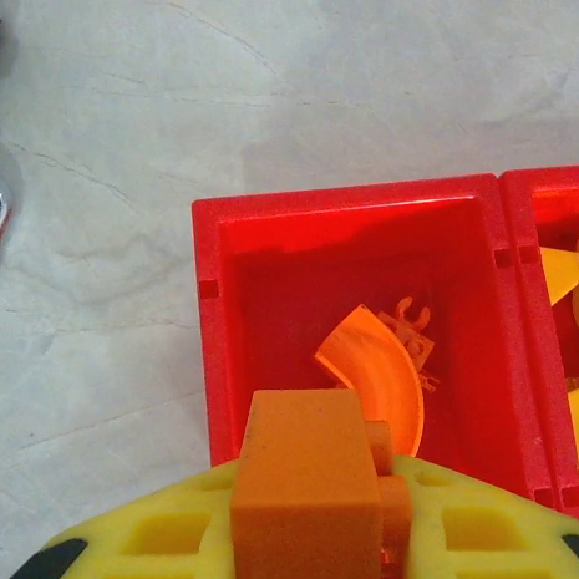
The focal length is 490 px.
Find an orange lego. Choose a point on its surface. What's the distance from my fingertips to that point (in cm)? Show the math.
Where the fingertips would meet: pixel (320, 485), depth ~ 9.3 cm
Orange lego: pixel (314, 513), depth ~ 6.3 cm
Forward = object depth - fingertip depth = 6.3 - 9.3 = -3.0 cm
Right of the fingertips ~ -0.1 cm
Down from the fingertips ~ -0.8 cm
Straight-line distance = sqrt(forward**2 + right**2 + down**2) = sqrt((-3.0)**2 + (-0.1)**2 + (-0.8)**2) = 3.1 cm
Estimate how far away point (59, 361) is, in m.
0.249
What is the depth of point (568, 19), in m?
0.295
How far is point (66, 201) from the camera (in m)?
0.262
